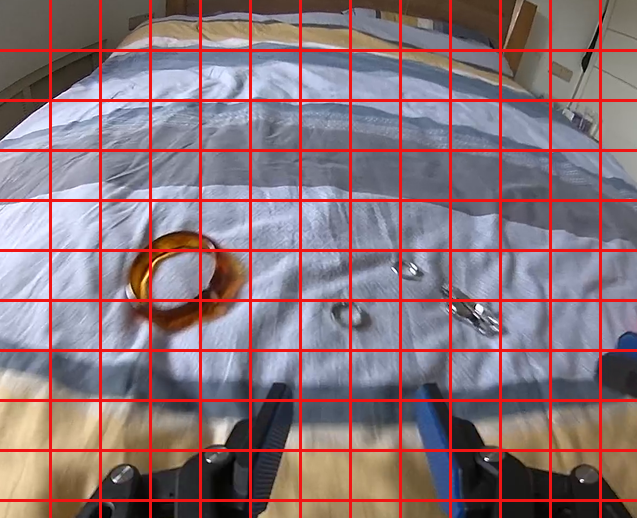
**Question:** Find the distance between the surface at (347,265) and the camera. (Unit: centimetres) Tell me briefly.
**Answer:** I'd say 23.4cm.

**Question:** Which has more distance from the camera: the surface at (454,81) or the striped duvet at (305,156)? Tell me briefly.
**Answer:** The surface at (454,81), I'd say.

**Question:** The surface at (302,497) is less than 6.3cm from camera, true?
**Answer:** no

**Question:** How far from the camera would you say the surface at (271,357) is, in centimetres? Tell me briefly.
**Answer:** The depth is 17.7cm.

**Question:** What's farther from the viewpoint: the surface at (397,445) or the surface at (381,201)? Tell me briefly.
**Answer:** I think the surface at (381,201).

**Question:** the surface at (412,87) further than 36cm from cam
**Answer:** yes

